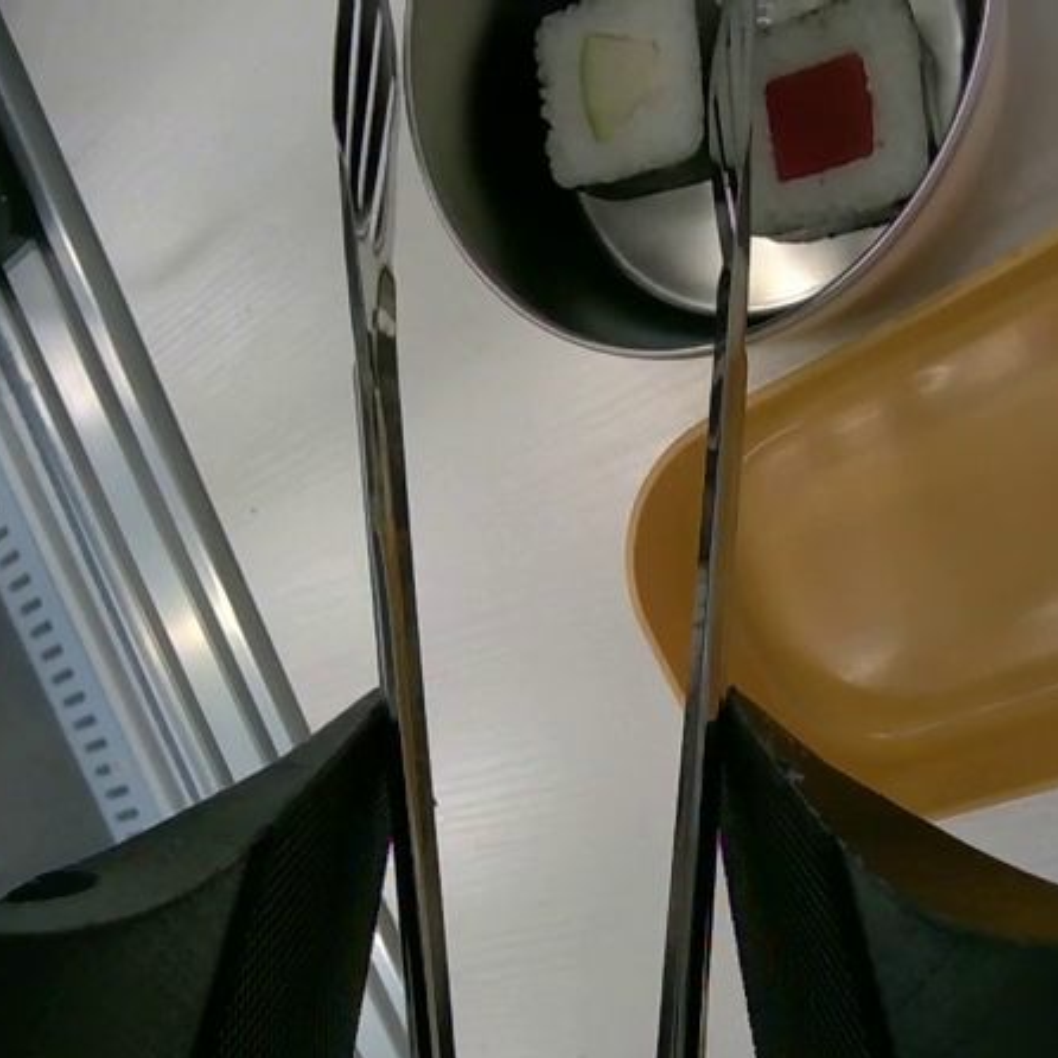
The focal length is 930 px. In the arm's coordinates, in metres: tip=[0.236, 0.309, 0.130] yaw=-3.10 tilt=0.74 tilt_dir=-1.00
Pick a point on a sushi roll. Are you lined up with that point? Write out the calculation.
Sushi roll: pixel (843, 131)
Where the gripper would land if lowered straight down: (734, 559)
Offset right in the image: about 0.025 m
Offset up in the image: about 0.099 m
Image right, in the arm's axes = (cos(yaw), sin(yaw)) = (cos(-3.10), sin(-3.10)) = (-0.999, -0.042)
Image up, in the arm's axes = (-sin(yaw), cos(yaw)) = (0.042, -0.999)
Move = offset right * image right + offset up * image up = 0.025 * (-0.999, -0.042) + 0.099 * (0.042, -0.999) = (-0.021, -0.100) m
Goal = tip + move = (0.236, 0.309) + (-0.021, -0.100) = (0.215, 0.209) m
Distance to move = sqrt((-0.021)^2 + (-0.100)^2) = 0.102 m
Lined up (within 0.02 m)? 0.102 >= 0.02, so no
